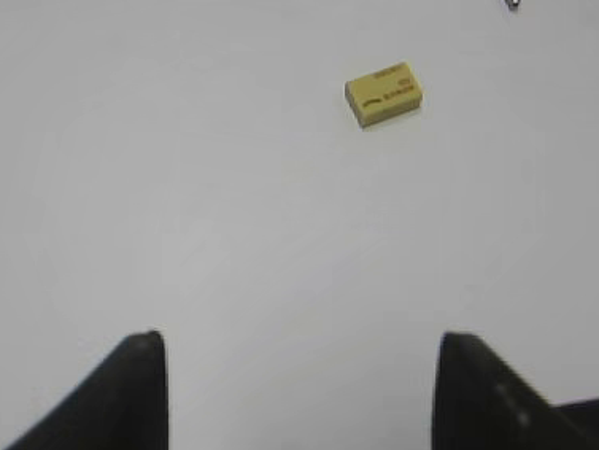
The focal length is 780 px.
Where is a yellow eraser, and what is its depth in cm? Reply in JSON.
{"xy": [388, 93], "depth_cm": 37.1}
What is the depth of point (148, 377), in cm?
10.4
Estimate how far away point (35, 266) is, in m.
0.344
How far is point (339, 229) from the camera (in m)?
0.352
